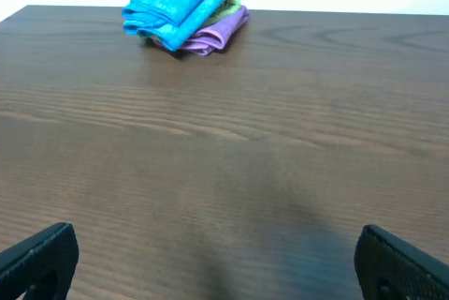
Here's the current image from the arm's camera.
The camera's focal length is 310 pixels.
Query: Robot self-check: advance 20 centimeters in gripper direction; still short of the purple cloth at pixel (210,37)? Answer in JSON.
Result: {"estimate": true}
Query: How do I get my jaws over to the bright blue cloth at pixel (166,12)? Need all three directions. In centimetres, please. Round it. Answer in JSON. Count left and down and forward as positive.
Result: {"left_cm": 6, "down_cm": -4, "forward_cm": 35}
